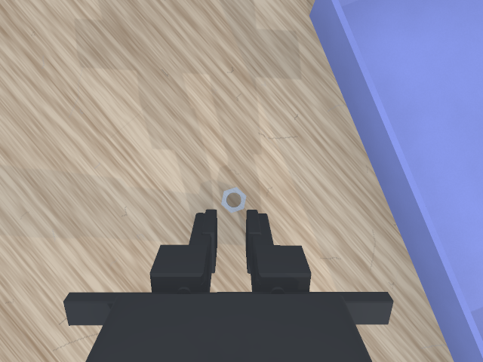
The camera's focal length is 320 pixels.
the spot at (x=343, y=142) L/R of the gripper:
Right
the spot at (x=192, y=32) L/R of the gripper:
Left
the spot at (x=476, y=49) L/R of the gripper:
Right
